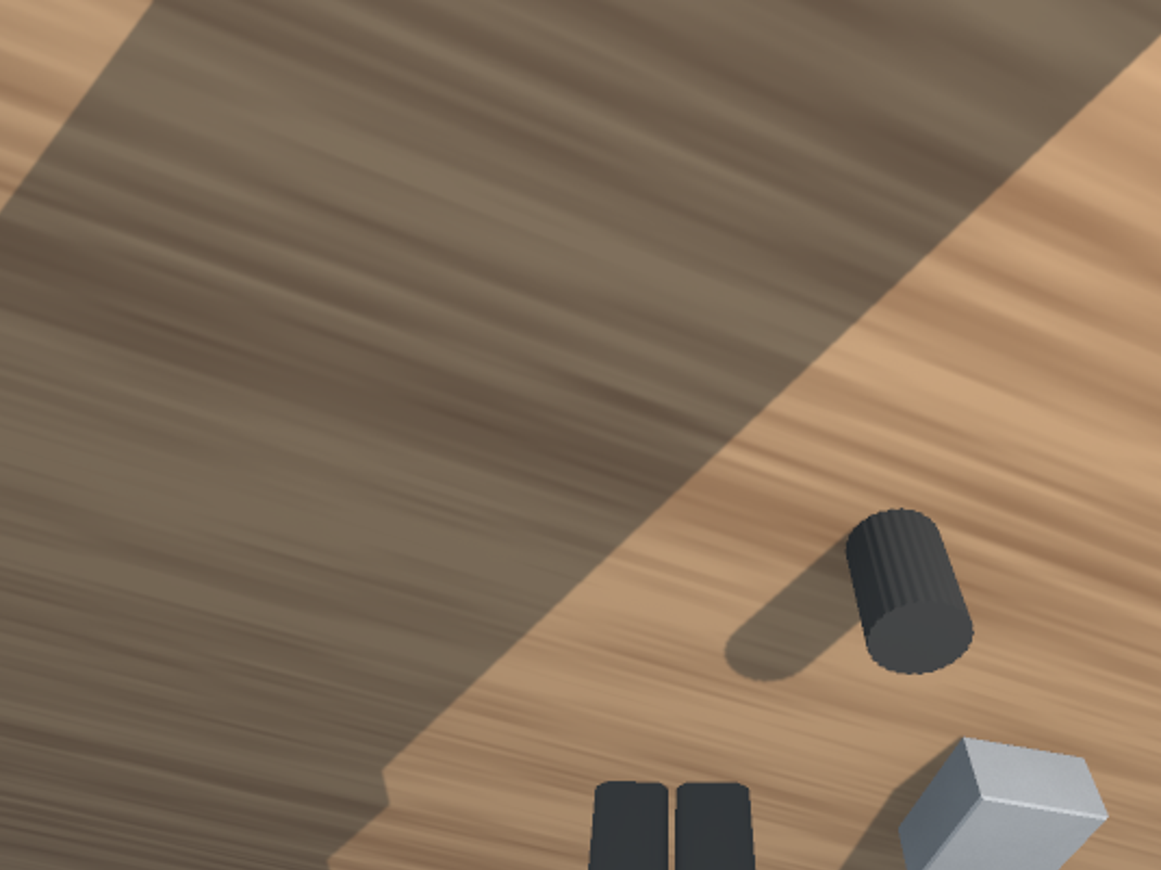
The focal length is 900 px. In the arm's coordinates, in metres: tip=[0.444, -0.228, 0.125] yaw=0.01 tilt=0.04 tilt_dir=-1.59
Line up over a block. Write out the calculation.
Block: pixel (999, 821)
Spot straight below the gripper: (674, 472)
Offset right in the image ~ 0.090 m
Offset up in the image ~ -0.101 m
Image right, in the arm's axes = (cos(yaw), sin(yaw)) = (cos(0.01), sin(0.01)) = (1.000, 0.010)
Image up, in the arm's axes = (-sin(yaw), cos(yaw)) = (-0.010, 1.000)
Move = offset right * image right + offset up * image up = 0.090 * (1.000, 0.010) + (-0.101) * (-0.010, 1.000) = (0.091, -0.100) m
Goal = tip + move = (0.444, -0.228) + (0.091, -0.100) = (0.535, -0.328) m
Distance to move = sqrt(0.091**2 + (-0.100)**2) = 0.135 m
Already lined up (within 0.02 m)? 0.135 >= 0.02, so no
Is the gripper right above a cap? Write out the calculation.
Cap: pixel (908, 593)
Spot straight below the gripper: (674, 472)
Offset right in the image ~ 0.049 m
Offset up in the image ~ -0.010 m
Image right, in the arm's axes = (cos(yaw), sin(yaw)) = (cos(0.01), sin(0.01)) = (1.000, 0.010)
Image up, in the arm's axes = (-sin(yaw), cos(yaw)) = (-0.010, 1.000)
Move = offset right * image right + offset up * image up = 0.049 * (1.000, 0.010) + (-0.010) * (-0.010, 1.000) = (0.049, -0.010) m
Goal = tip + move = (0.444, -0.228) + (0.049, -0.010) = (0.493, -0.238) m
Distance to move = sqrt(0.049**2 + (-0.010)**2) = 0.050 m
Lined up (within 0.02 m)? 0.050 >= 0.02, so no
